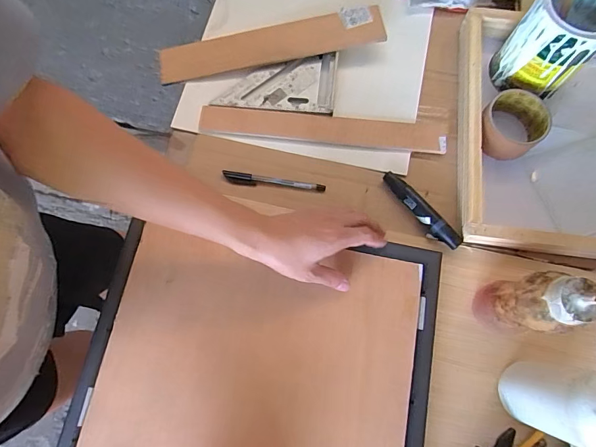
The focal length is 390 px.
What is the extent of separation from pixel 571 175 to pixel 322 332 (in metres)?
0.421

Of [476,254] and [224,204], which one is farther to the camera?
[476,254]

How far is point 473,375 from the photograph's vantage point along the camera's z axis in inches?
18.48

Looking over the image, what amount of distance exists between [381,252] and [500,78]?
0.327 metres

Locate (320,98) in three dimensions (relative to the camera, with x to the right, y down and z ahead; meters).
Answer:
(0.032, -0.184, 0.566)

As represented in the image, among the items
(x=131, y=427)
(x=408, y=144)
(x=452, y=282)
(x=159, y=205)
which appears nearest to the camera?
(x=159, y=205)

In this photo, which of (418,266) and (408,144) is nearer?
(418,266)

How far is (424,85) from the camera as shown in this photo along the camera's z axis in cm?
60.1

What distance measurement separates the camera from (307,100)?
567 mm

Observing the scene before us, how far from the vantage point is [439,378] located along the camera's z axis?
1.540ft

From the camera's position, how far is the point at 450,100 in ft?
1.928

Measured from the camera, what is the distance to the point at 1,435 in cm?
52.8

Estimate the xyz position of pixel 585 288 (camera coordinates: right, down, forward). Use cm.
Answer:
(25.3, 5.7, 33.9)

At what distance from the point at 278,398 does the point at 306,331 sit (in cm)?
7.9

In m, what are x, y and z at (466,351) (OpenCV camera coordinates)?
(0.208, 0.158, 0.477)

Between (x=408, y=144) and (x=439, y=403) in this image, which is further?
(x=408, y=144)

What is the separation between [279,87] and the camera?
0.575 m

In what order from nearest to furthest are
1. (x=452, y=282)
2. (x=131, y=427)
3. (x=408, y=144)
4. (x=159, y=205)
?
1. (x=159, y=205)
2. (x=131, y=427)
3. (x=452, y=282)
4. (x=408, y=144)

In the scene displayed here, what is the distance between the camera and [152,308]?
467 millimetres

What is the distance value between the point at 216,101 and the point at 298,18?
189mm

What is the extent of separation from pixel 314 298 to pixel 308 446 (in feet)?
0.526

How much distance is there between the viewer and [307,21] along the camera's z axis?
595 millimetres

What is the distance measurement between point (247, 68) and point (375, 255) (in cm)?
34.0
